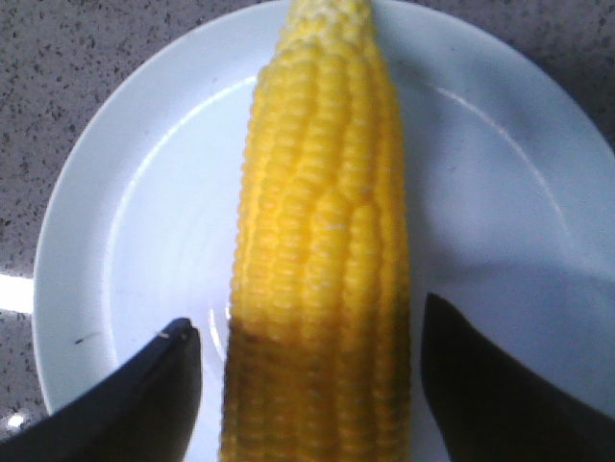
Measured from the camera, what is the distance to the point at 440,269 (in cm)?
14.1

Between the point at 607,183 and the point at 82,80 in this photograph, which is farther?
the point at 82,80

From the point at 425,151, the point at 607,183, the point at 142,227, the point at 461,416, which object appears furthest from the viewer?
the point at 142,227

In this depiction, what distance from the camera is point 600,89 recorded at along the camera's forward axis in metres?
0.133

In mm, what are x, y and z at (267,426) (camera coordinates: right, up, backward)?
(-8, -45, -103)

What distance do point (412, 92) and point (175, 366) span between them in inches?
4.02

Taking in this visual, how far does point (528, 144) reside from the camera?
129mm

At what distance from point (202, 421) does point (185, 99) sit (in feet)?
0.350

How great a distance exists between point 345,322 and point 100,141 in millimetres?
105

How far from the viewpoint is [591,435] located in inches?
2.54

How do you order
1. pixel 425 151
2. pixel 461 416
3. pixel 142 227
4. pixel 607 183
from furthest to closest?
pixel 142 227 > pixel 425 151 > pixel 607 183 > pixel 461 416

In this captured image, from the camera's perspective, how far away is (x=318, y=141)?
0.109 m

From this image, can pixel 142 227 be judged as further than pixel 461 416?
Yes

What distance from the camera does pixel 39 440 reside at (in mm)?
67

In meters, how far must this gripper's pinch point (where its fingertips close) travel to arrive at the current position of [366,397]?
0.019

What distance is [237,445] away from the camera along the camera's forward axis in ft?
0.344

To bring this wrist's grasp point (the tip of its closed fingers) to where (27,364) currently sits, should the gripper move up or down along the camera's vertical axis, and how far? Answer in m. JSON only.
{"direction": "down", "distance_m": 0.022}

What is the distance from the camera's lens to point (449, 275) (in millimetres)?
141

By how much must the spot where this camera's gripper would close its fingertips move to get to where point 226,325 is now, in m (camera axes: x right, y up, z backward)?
(-0.029, -0.003, -0.042)

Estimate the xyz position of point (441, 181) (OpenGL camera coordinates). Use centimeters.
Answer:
(4.1, 1.1, -14.2)

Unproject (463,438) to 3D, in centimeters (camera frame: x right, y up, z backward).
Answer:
(3.1, -4.3, -9.4)

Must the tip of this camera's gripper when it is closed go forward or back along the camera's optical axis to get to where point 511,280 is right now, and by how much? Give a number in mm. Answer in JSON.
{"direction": "forward", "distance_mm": 19}

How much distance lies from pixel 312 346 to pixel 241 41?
9.6 cm

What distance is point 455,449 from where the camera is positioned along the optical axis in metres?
0.099

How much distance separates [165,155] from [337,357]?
9.8 cm

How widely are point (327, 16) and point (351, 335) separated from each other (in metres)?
0.076

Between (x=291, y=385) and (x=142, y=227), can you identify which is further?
(x=142, y=227)
